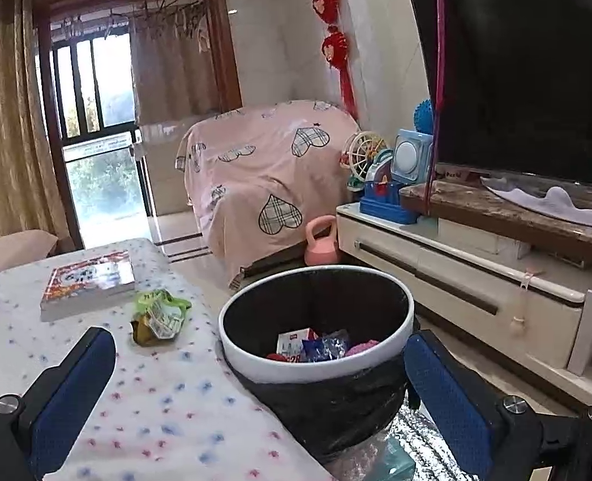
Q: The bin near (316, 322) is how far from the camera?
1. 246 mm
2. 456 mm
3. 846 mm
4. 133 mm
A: 2.
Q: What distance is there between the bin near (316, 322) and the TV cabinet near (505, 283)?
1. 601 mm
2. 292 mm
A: 1.
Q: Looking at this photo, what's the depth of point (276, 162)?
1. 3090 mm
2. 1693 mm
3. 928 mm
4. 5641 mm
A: 2.
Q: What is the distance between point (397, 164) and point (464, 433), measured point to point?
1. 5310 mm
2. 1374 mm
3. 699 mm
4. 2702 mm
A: 2.
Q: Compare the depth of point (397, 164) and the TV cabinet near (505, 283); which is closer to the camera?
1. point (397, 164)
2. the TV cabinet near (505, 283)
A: 2.
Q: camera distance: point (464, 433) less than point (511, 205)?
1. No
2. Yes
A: 2.
